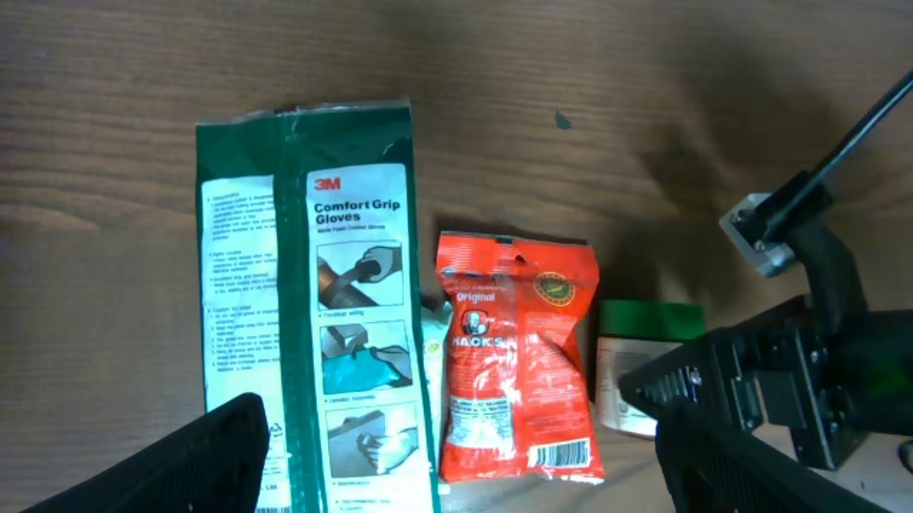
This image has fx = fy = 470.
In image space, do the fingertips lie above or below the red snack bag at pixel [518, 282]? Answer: below
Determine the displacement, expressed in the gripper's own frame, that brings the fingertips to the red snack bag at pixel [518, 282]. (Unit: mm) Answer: right 38, down 76, forward 194
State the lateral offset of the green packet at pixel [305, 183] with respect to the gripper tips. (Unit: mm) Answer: left 93
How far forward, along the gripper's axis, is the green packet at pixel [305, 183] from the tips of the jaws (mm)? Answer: 201
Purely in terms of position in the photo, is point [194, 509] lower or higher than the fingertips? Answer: lower
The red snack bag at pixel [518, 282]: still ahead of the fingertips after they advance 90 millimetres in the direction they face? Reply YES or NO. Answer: YES
